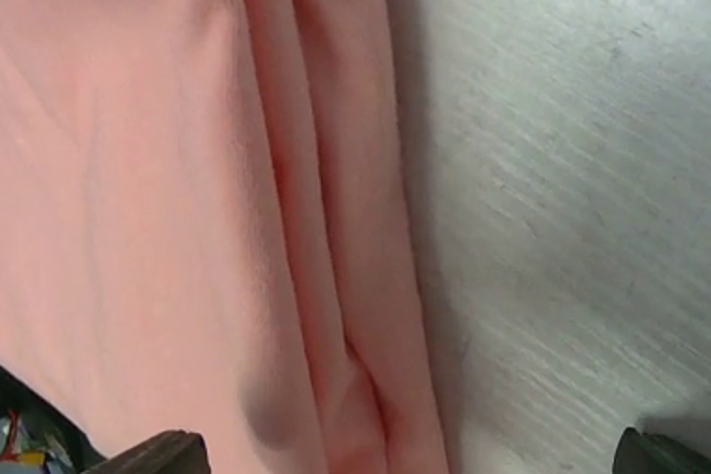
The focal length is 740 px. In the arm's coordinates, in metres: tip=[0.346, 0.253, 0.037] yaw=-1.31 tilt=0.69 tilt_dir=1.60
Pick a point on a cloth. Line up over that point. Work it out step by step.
Cloth: at (157, 71)
Going straight down, the gripper lands at: (486, 352)
Error right in the image ≈ -0.058 m
Error up in the image ≈ 0.060 m
Image right, in the arm's axes = (cos(yaw), sin(yaw)) = (cos(-1.31), sin(-1.31)) = (0.258, -0.966)
Image up, in the arm's axes = (-sin(yaw), cos(yaw)) = (0.966, 0.258)
Move = error right × image right + error up × image up = -0.058 × (0.258, -0.966) + 0.060 × (0.966, 0.258) = (0.043, 0.072) m
New position = tip + move = (0.346, 0.253) + (0.043, 0.072) = (0.389, 0.325) m
Length of the move = √(0.043² + 0.072²) = 0.084 m
Lined up already (within 0.02 m)? 0.084 ≥ 0.02, so no
